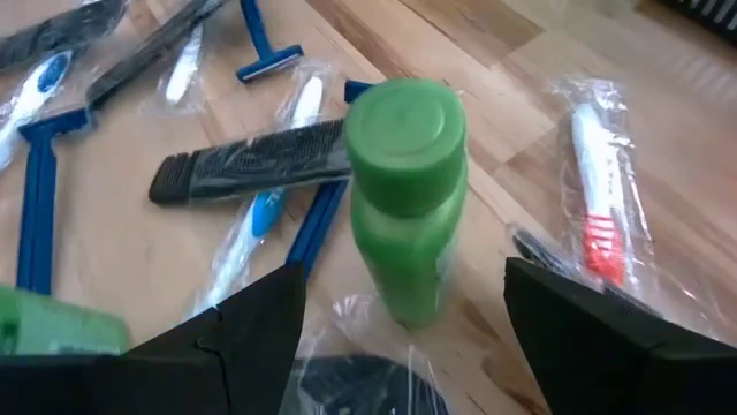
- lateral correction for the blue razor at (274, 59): left
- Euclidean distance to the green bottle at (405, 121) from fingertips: 5.2 cm
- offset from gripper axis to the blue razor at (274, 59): left: 7.0 cm, then up: 6.1 cm
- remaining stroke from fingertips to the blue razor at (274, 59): 13.5 cm
